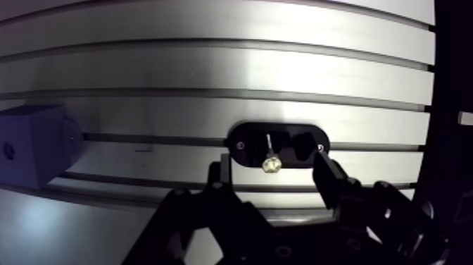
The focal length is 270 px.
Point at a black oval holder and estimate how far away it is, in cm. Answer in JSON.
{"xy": [246, 144], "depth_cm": 26.3}
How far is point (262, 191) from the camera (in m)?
0.289
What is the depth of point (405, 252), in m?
0.089
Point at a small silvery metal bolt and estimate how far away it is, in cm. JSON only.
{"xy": [269, 156], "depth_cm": 22.9}
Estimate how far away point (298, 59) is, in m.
0.253
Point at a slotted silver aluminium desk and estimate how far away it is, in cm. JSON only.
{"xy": [210, 63], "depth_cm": 25.6}
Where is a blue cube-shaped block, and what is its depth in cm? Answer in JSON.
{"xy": [32, 144], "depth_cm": 21.1}
